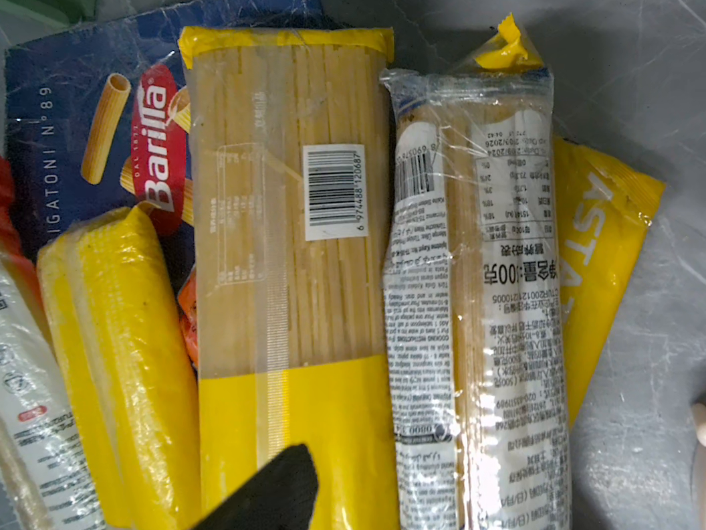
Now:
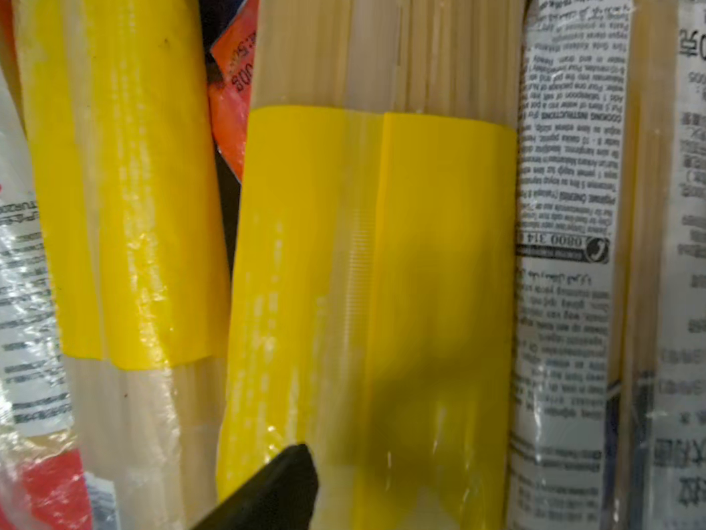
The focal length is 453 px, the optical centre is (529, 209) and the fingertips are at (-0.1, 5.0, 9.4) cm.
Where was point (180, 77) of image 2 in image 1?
[158, 324]
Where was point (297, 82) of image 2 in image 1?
[223, 361]
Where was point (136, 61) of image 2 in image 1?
[125, 324]
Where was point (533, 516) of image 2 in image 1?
out of view
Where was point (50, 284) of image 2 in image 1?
[90, 471]
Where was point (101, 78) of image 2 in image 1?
[104, 338]
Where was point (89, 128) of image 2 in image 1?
[101, 370]
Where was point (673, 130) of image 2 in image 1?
[484, 340]
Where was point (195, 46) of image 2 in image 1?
[166, 297]
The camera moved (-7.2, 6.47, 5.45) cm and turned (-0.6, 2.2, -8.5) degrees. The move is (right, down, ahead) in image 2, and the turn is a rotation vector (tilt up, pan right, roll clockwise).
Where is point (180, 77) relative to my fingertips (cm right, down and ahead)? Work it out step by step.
Same point in image 1: (158, 324)
Lens distortion: small, but non-square pixels can throw off triangulation
Depth ≈ 15.6 cm
Right of the camera ≈ -12.1 cm
Down from the camera ≈ -4.3 cm
From the fingertips = (right, down, depth) − fingertips = (-12.1, -4.3, 15.6) − (-0.1, 5.0, 9.4) = (-12.0, -9.3, 6.2) cm
Between the fingers? no
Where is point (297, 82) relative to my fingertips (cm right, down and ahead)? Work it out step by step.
Same point in image 1: (223, 361)
Lens distortion: small, but non-square pixels can throw off triangulation
Depth ≈ 11.7 cm
Right of the camera ≈ -6.1 cm
Down from the camera ≈ -3.1 cm
From the fingertips = (right, down, depth) − fingertips = (-6.1, -3.1, 11.7) − (-0.1, 5.0, 9.4) = (-6.0, -8.1, 2.3) cm
Between the fingers? no
